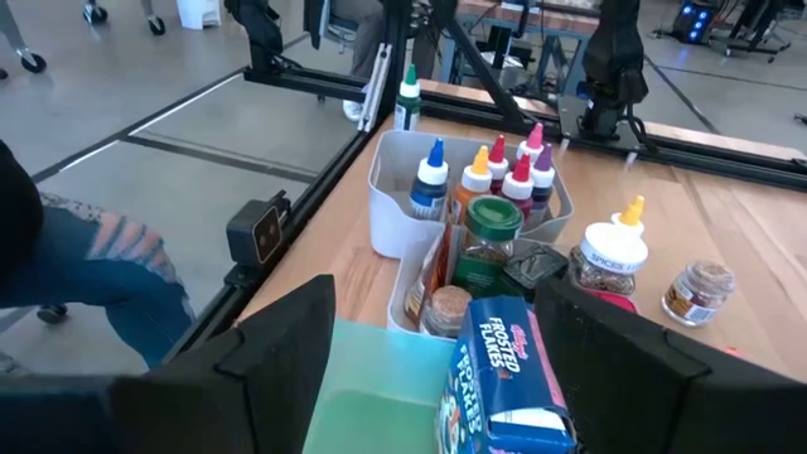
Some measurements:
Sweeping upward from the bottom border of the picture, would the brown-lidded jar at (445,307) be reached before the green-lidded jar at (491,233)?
Yes.
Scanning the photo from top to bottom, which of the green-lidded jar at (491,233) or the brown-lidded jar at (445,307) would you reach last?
The brown-lidded jar.
